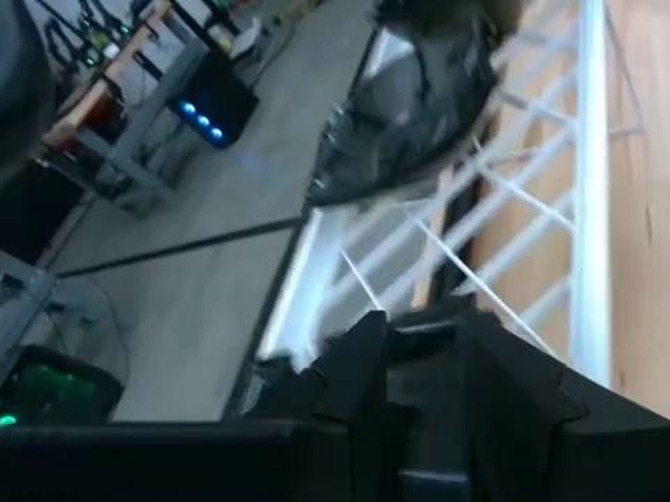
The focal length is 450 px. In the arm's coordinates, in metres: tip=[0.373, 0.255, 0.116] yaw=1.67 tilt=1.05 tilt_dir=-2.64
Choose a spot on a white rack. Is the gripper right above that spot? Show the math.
White rack: at (338, 274)
Where the gripper would land: (601, 448)
Error right in the picture ≈ -0.074 m
Error up in the picture ≈ 0.068 m
Picture right, in the arm's axes = (cos(yaw), sin(yaw)) = (cos(1.67), sin(1.67)) = (-0.099, 0.995)
Picture up, in the arm's axes = (-sin(yaw), cos(yaw)) = (-0.995, -0.099)
Move = error right × picture right + error up × picture up = -0.074 × (-0.099, 0.995) + 0.068 × (-0.995, -0.099) = (-0.060, -0.080) m
New position = tip + move = (0.373, 0.255) + (-0.060, -0.080) = (0.313, 0.175) m
Distance to move = √((-0.060)² + (-0.080)²) = 0.100 m
Lined up (within 0.02 m)? 0.100 ≥ 0.02, so no
